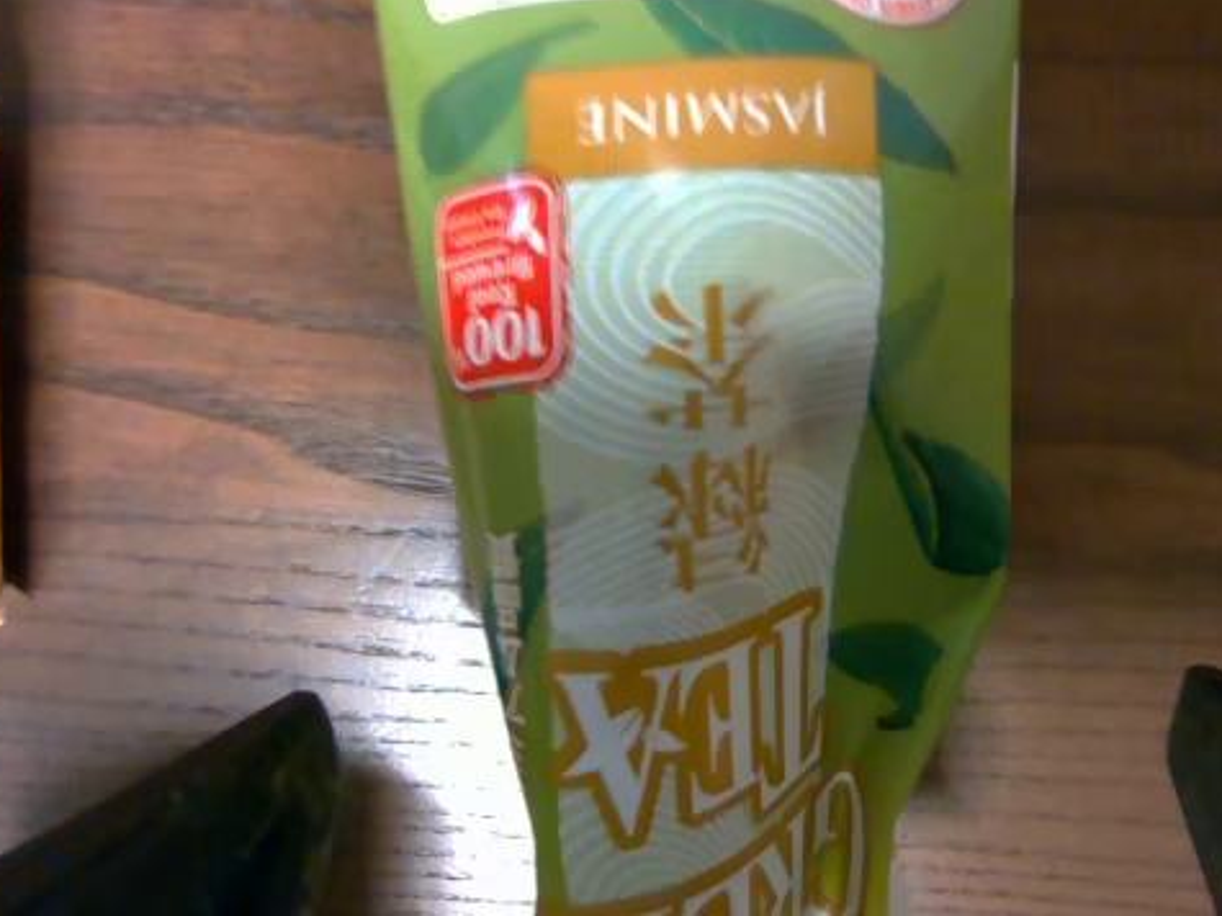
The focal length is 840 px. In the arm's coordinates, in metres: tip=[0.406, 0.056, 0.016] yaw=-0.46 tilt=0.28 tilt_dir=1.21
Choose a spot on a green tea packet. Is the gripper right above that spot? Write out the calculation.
Green tea packet: at (706, 160)
Going straight down, the gripper lands at: (734, 755)
Gap right in the image ≈ -0.002 m
Gap up in the image ≈ 0.060 m
Image right, in the arm's axes = (cos(yaw), sin(yaw)) = (cos(-0.46), sin(-0.46)) = (0.896, -0.444)
Image up, in the arm's axes = (-sin(yaw), cos(yaw)) = (0.444, 0.896)
Move = gap right × image right + gap up × image up = -0.002 × (0.896, -0.444) + 0.060 × (0.444, 0.896) = (0.025, 0.055) m
Target = tip + move = (0.406, 0.056) + (0.025, 0.055) = (0.431, 0.111) m
Length of the move = √(0.025² + 0.055²) = 0.060 m
Lined up (within 0.02 m)? 0.060 ≥ 0.02, so no
